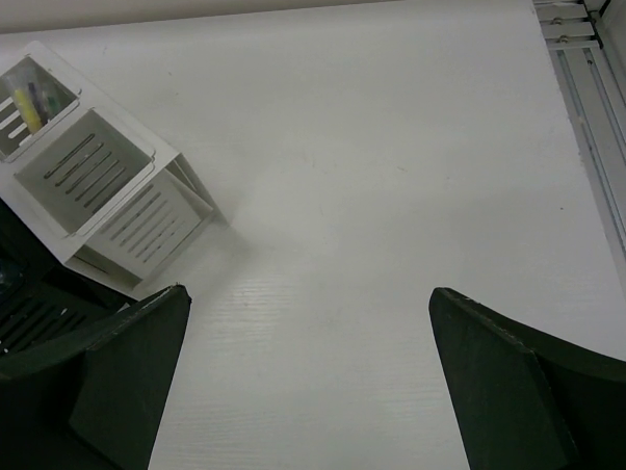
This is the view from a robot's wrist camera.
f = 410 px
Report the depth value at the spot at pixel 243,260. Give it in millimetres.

388 millimetres

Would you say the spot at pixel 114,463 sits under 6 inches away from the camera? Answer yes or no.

yes

